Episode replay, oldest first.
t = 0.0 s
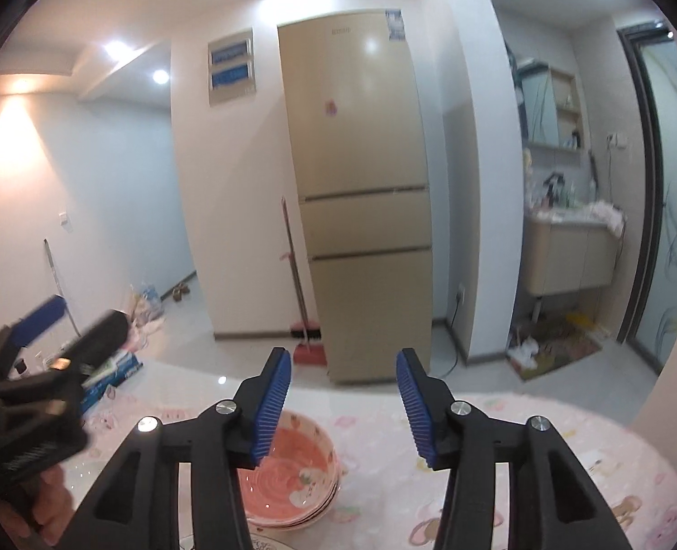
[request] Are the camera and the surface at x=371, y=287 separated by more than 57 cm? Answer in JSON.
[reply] {"estimate": true}
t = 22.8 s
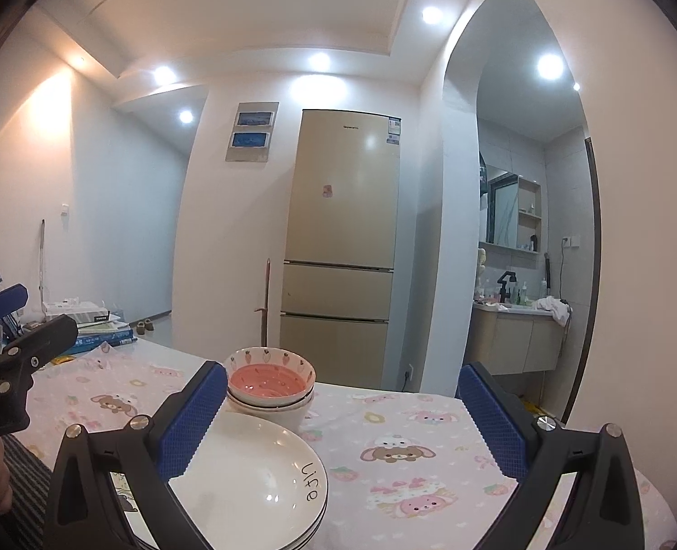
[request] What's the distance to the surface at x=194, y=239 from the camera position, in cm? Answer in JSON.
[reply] {"estimate_cm": 178}
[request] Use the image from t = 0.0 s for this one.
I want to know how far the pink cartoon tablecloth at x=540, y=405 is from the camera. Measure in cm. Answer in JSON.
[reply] {"estimate_cm": 29}
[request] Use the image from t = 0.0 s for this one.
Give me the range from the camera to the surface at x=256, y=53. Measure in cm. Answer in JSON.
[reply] {"estimate_cm": 125}
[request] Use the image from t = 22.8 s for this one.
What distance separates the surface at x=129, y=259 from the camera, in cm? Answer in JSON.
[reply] {"estimate_cm": 255}
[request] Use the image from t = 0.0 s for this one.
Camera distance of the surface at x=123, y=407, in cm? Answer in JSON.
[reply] {"estimate_cm": 36}
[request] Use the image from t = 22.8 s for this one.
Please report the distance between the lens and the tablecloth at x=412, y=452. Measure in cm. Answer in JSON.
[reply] {"estimate_cm": 30}
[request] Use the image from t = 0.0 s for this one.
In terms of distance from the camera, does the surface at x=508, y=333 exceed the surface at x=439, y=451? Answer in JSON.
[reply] {"estimate": true}
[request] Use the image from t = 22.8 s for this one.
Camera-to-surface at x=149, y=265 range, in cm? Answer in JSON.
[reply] {"estimate_cm": 296}
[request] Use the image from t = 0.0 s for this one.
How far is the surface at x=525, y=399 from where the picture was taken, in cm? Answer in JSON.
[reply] {"estimate_cm": 31}
